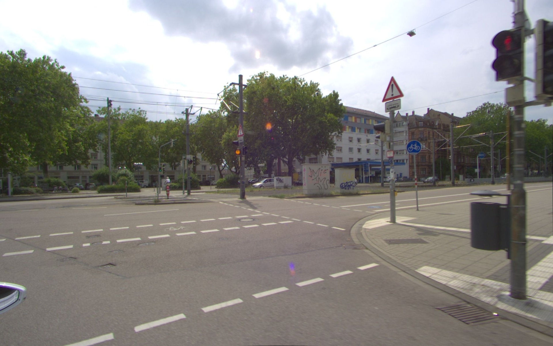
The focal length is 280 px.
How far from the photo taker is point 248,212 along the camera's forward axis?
39.3ft

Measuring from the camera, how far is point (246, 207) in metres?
13.6

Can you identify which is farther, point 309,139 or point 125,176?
point 309,139

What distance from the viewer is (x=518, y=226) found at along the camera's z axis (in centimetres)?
354

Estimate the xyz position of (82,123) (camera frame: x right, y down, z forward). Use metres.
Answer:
(-44.27, -11.93, 64.54)

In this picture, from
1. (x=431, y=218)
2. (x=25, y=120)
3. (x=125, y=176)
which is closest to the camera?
(x=431, y=218)

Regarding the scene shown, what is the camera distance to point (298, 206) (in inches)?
565

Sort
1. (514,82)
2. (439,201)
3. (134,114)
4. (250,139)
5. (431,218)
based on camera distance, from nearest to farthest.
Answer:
(514,82) < (431,218) < (439,201) < (250,139) < (134,114)

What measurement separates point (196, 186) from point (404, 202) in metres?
32.5

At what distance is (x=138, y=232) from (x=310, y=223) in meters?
5.23

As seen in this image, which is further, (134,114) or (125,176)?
(134,114)

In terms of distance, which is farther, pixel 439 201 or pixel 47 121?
pixel 47 121

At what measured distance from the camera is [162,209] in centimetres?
1319

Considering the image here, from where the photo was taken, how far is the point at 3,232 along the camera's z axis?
802cm

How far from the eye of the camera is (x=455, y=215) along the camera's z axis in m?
10.3

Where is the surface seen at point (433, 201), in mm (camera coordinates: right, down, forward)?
(9181, 1339, 16617)

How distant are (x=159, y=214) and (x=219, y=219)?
9.99 ft

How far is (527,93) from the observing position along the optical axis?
134 inches

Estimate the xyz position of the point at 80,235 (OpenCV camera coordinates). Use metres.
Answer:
(-5.23, 1.45, 7.52)

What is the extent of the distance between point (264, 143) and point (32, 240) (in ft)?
139

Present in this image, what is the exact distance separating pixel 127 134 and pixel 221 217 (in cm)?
5654

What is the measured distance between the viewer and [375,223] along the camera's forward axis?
9.28 metres

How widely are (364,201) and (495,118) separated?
8103cm
